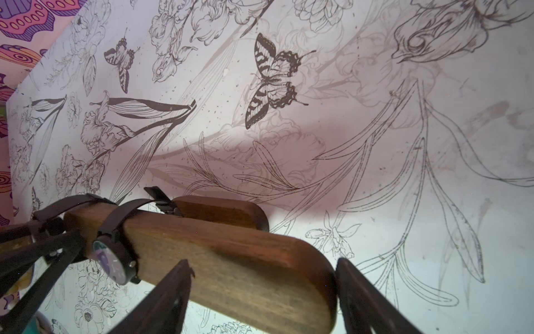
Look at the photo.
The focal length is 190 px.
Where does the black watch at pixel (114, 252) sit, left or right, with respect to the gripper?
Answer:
Left.
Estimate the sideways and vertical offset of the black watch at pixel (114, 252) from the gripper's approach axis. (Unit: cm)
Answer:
Left: 10.7 centimeters, down: 2.5 centimeters.
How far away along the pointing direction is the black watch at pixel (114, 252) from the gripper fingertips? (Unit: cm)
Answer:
3.1 centimeters.
